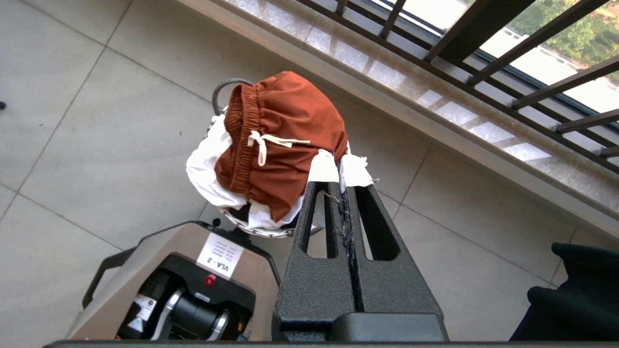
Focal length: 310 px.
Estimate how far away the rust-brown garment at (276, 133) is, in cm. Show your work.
Actual size ≈ 31.7 cm
Edge pixels: (224, 187), (319, 91)
Apparent size = √((319 − 224)² + (187 − 91)²) = 135 px
Distance from the camera = focal length × actual size ÷ apparent size = 310 × 31.7 ÷ 135 = 72.8 cm
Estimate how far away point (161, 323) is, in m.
0.85
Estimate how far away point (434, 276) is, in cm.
112.6
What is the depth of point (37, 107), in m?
1.14
